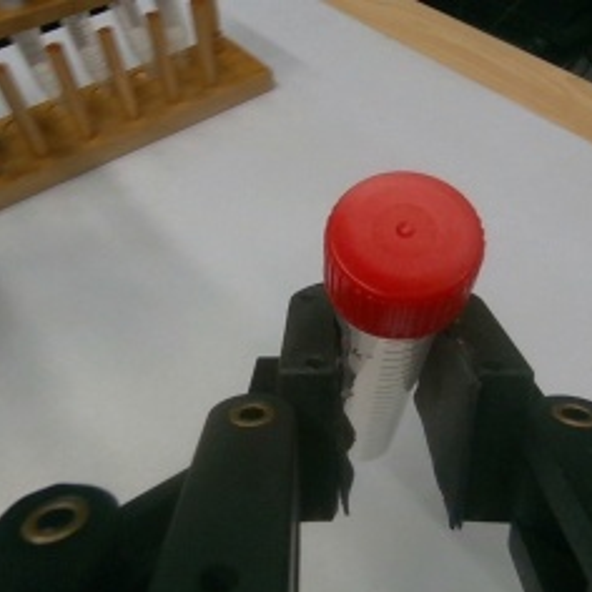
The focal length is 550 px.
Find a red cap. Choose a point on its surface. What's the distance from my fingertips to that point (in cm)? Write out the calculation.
Where the fingertips would meet: pixel (370, 332), depth ≈ 11.2 cm
Red cap: pixel (405, 232), depth ≈ 6.8 cm
Forward = object depth − fingertip depth = 6.8 − 11.2 = -4.4 cm
Right of the fingertips ≈ 0.1 cm
Down from the fingertips ≈ -1.5 cm
Total distance = √(forward² + right² + down²) = √((-4.4)² + 0.1² + (-1.5)²) = 4.6 cm
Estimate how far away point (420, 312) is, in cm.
6.9
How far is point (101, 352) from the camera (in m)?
0.264
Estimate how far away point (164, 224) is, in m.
0.316
